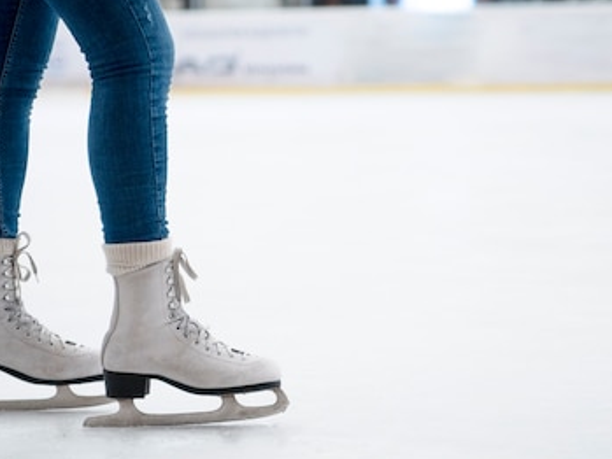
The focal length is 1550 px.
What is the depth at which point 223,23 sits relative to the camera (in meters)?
14.2

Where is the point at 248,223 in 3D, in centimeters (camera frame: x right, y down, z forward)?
(-17, -2, 444)

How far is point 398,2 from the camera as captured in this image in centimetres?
1843

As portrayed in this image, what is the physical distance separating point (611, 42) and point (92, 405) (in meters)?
11.9

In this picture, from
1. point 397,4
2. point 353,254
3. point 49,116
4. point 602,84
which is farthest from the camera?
point 397,4

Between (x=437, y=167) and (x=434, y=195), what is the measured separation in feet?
3.51

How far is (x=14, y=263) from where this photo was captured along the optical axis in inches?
80.1

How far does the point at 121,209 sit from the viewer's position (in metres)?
1.81

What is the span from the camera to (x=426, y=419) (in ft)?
6.28

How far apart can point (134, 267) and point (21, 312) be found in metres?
0.28

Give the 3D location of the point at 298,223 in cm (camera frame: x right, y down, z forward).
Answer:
(-2, -2, 443)

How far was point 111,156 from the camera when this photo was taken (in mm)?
1792

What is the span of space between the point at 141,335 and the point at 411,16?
1224 centimetres

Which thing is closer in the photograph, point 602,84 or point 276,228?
point 276,228

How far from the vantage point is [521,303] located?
2912 mm

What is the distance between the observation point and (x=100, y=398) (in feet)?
6.66

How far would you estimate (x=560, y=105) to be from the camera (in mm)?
10701

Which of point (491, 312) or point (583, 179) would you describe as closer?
point (491, 312)

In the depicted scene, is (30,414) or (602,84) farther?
(602,84)

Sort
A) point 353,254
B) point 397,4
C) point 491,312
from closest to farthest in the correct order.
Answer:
1. point 491,312
2. point 353,254
3. point 397,4

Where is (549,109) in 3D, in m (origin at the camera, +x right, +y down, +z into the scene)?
(1.62, -0.80, 10.28)

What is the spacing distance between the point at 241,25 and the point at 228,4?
9.84 feet

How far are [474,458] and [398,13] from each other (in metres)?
12.4
